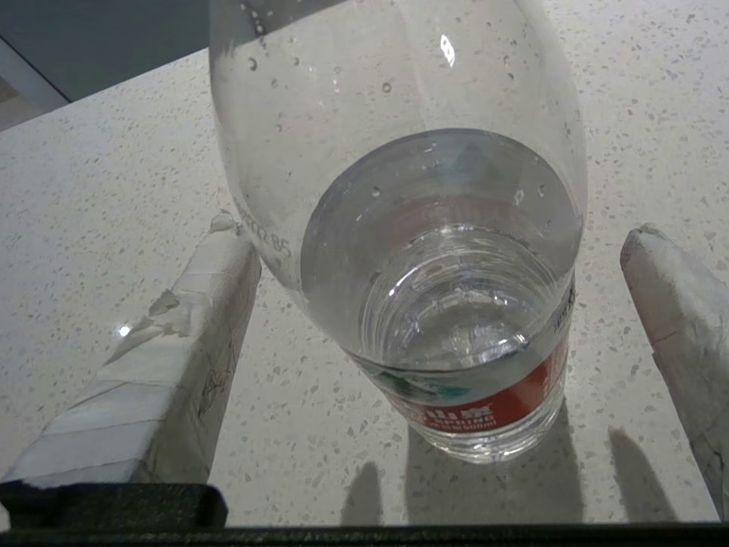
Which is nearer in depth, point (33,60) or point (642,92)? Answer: Should be point (642,92).
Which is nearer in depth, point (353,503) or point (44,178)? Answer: Should be point (353,503).
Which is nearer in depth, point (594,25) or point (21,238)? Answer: Should be point (594,25).
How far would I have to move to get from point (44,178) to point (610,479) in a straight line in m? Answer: Roughly 0.411 meters in a straight line.
